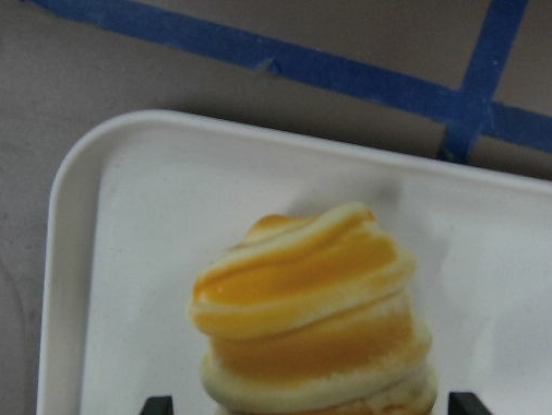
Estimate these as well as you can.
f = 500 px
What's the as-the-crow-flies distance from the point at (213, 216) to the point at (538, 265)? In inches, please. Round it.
4 in.

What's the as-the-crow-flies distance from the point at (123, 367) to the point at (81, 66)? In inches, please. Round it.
4 in.

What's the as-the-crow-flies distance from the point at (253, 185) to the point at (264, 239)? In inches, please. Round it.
1 in.

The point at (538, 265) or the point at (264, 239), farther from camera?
The point at (538, 265).

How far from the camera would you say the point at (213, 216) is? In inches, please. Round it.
6 in.

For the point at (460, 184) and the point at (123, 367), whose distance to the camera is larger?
The point at (123, 367).

